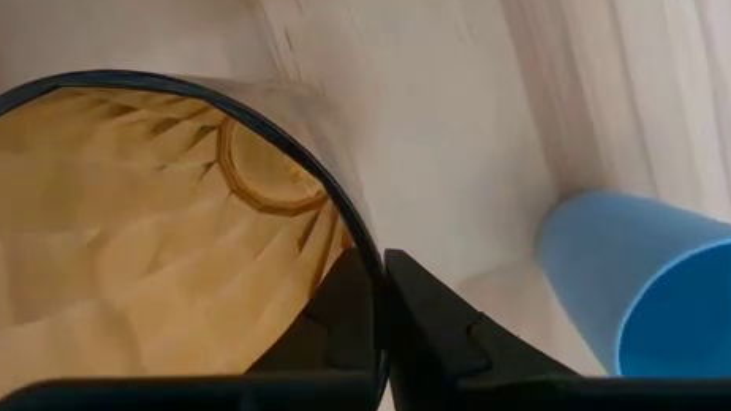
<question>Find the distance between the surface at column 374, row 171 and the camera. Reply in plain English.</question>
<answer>Depth: 26.6 cm.</answer>
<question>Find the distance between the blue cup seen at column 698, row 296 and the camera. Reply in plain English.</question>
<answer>Depth: 24.3 cm.</answer>
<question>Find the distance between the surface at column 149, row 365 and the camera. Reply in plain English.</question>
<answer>Depth: 13.4 cm.</answer>
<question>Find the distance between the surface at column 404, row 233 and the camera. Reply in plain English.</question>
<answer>Depth: 27.7 cm.</answer>
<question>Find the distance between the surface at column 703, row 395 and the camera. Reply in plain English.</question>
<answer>Depth: 3.7 cm.</answer>
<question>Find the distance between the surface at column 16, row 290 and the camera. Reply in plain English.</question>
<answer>Depth: 12.3 cm.</answer>
